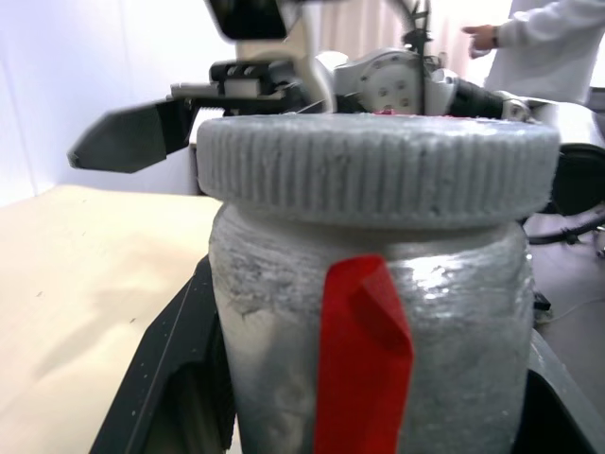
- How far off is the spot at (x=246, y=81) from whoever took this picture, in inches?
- about 6.5 in
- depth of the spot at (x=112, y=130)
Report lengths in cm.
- about 14.3 cm
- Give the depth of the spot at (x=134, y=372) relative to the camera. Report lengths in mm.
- about 59 mm
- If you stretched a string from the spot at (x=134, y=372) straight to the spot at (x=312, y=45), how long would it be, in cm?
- about 15.4 cm
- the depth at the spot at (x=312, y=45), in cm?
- about 16.7 cm
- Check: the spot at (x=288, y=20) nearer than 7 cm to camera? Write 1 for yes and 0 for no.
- 0
